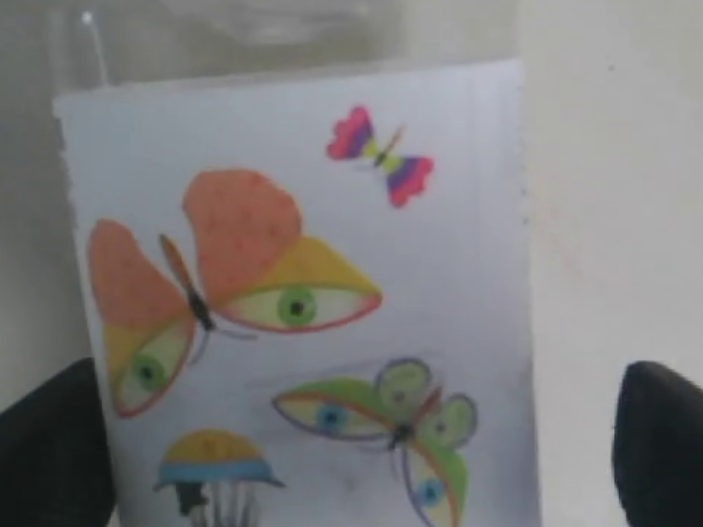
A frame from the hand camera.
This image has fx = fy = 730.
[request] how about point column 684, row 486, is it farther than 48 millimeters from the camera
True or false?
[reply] true
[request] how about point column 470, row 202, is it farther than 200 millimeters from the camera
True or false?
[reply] false
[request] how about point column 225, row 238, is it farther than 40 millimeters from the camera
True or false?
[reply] true
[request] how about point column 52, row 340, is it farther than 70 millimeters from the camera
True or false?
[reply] true
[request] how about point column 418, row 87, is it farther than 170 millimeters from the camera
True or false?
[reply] false
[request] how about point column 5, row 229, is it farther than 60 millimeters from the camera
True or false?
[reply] true
